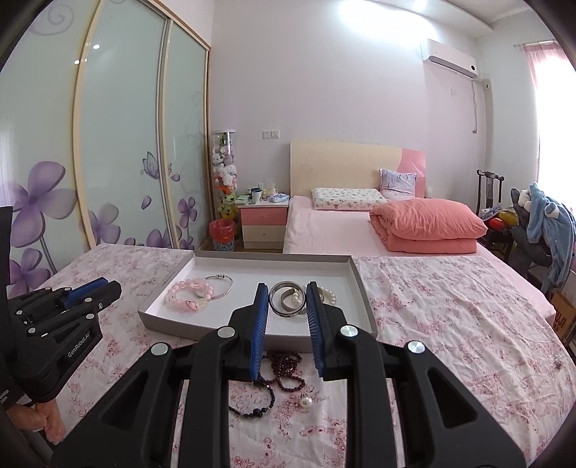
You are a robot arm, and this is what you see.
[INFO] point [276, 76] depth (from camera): 187.3 cm
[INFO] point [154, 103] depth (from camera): 117.8 cm
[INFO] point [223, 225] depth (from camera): 212.2 cm
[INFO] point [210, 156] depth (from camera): 218.2 cm
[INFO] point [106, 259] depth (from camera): 45.5 cm
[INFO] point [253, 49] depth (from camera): 175.3 cm
